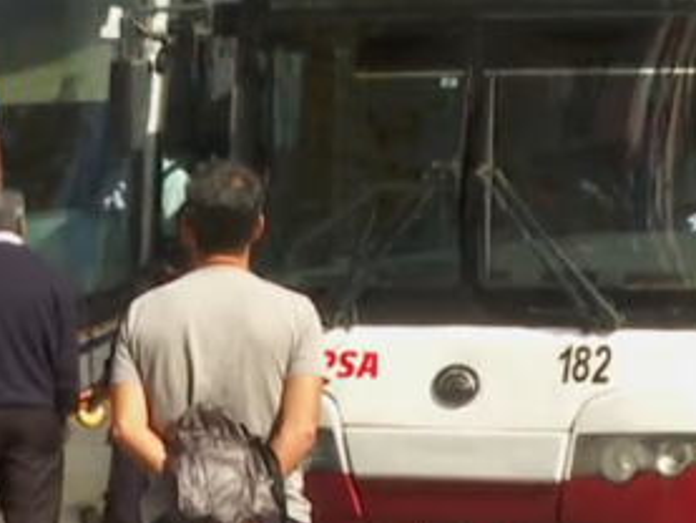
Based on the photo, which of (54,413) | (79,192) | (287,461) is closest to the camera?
(287,461)

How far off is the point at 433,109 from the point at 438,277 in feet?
2.27

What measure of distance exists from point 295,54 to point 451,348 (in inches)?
58.4

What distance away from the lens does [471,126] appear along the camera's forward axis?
14763 mm

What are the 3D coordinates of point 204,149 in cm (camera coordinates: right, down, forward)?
(-62, -48, 1596)

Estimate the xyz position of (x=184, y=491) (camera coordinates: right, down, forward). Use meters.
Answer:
(-0.37, 0.52, 8.28)

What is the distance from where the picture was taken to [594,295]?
1434cm

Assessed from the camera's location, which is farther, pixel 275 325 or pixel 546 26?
pixel 546 26

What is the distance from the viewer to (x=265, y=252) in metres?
15.1

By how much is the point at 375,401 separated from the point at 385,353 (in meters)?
0.20

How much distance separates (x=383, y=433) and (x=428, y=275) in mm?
664

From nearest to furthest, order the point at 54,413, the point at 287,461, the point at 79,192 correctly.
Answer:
the point at 287,461 → the point at 54,413 → the point at 79,192

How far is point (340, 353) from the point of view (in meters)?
14.8

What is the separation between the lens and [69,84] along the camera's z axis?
16598mm

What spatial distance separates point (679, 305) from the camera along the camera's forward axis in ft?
46.9

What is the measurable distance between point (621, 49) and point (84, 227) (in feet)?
9.71

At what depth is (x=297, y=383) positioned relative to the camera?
27.8ft

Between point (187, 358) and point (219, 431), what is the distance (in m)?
0.24

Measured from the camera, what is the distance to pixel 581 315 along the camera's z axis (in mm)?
14393

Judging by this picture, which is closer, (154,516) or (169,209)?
(154,516)

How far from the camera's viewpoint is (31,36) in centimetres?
1677

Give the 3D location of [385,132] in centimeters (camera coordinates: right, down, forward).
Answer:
(15, -52, 1495)

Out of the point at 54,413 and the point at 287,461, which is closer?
the point at 287,461
